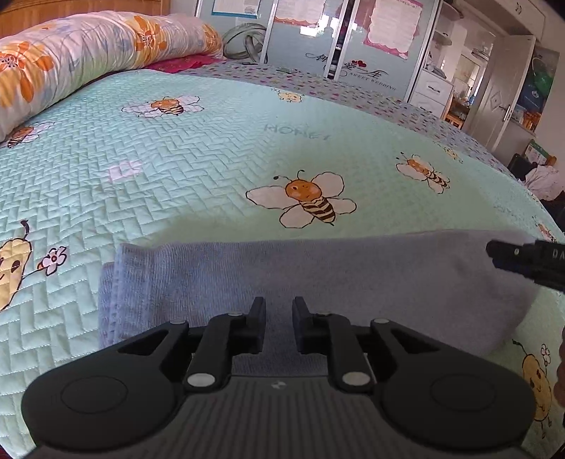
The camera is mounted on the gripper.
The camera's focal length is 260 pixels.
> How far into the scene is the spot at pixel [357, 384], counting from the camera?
About 2.2 in.
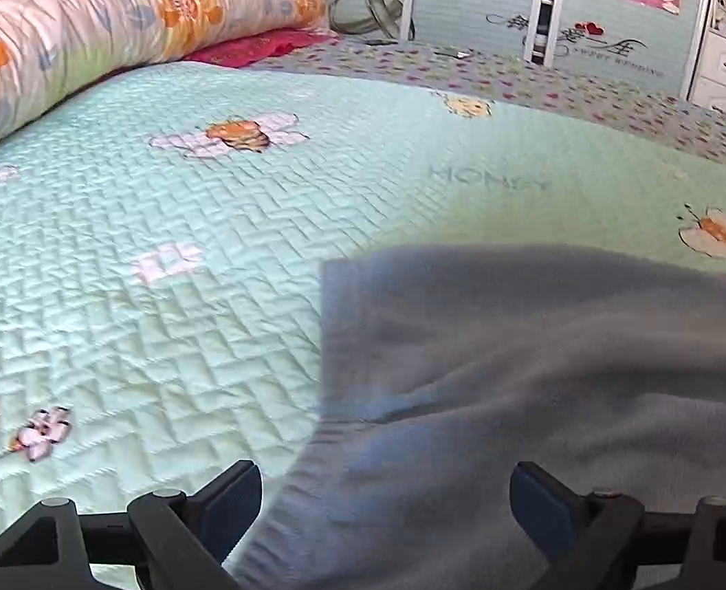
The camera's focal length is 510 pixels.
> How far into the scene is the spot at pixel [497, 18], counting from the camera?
About 81.4 in.
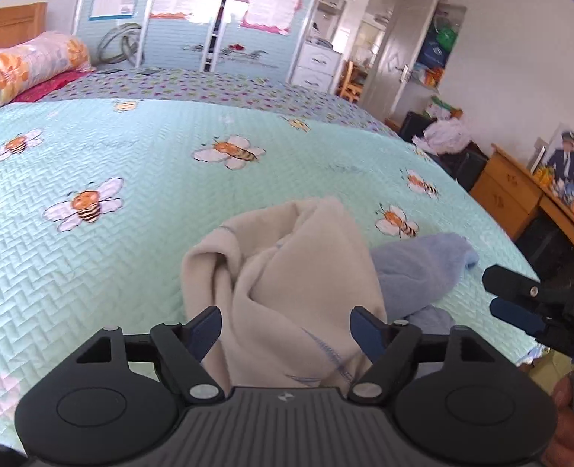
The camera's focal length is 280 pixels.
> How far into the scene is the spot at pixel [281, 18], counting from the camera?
About 71.8 in.
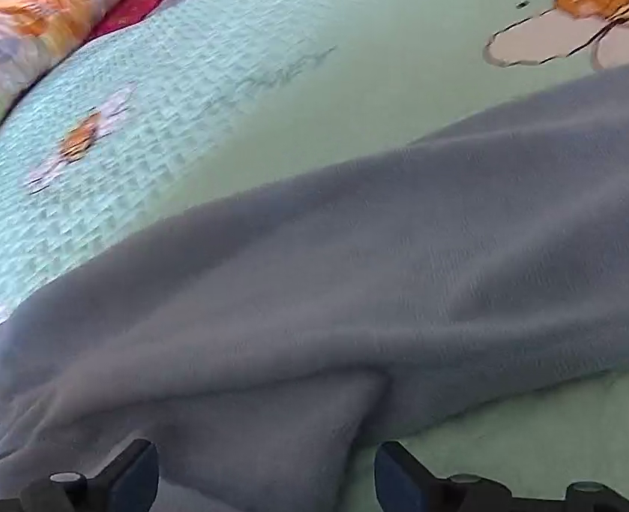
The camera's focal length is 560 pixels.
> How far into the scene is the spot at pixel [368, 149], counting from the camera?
About 12.4 in.
